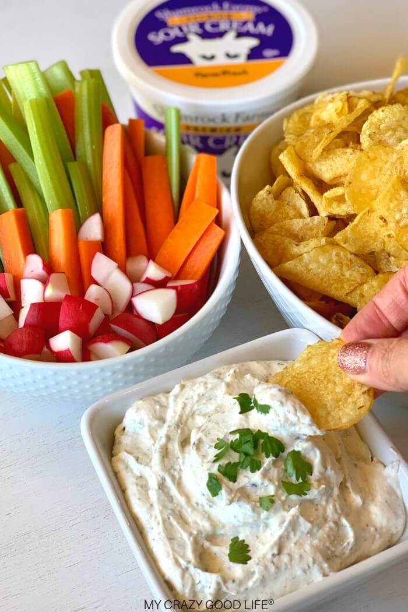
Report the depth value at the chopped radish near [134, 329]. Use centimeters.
49.3 cm
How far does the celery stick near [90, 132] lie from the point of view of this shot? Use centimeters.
54.9 cm
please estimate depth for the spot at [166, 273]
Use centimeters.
51.4 cm
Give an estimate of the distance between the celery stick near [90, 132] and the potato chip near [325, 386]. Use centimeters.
21.1 cm
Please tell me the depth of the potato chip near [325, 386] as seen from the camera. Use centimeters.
44.6 cm
